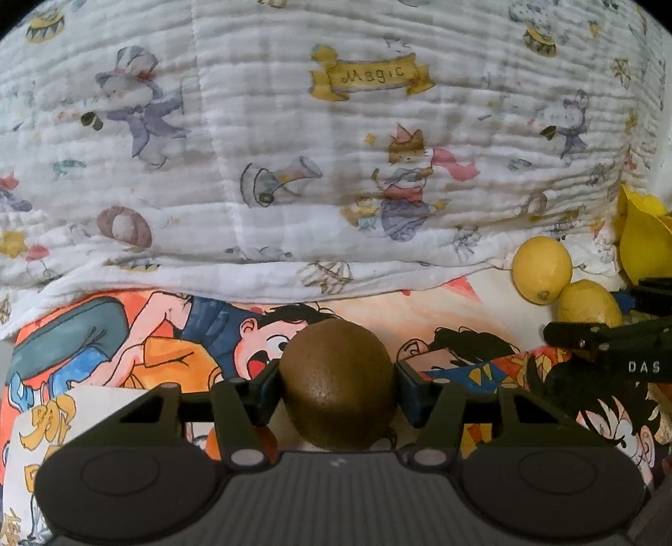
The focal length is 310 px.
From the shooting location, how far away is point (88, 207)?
146mm

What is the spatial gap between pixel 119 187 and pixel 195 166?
0.173 ft

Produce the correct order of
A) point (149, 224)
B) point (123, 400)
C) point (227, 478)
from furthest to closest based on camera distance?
point (149, 224) → point (123, 400) → point (227, 478)

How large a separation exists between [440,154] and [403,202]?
0.133ft

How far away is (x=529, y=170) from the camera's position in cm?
20.0

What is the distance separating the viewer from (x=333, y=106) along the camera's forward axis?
0.14 meters

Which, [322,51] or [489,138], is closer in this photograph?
[322,51]

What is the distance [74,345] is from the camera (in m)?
0.15

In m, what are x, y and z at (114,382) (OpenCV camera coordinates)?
(-0.132, 0.053, 0.143)

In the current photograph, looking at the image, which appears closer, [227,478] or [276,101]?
[227,478]

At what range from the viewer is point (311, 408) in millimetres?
119

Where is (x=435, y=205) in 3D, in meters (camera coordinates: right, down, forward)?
(0.067, -0.060, 0.203)

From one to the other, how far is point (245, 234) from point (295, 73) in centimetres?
9.9

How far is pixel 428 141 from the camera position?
0.17 metres

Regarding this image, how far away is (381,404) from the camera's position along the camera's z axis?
123mm

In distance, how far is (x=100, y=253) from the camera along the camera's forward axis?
168 mm

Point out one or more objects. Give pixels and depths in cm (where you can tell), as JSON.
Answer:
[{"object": "pear", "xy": [588, 303], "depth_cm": 17.0}, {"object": "white quilt", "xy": [293, 147], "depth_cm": 15.4}, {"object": "brown kiwi", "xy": [338, 390], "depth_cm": 11.8}, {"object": "orange fruit", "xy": [211, 442]}, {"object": "lemon", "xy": [542, 269], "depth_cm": 21.0}, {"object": "cartoon-print mat", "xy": [125, 336], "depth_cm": 16.3}]

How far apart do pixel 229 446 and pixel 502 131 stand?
0.756ft
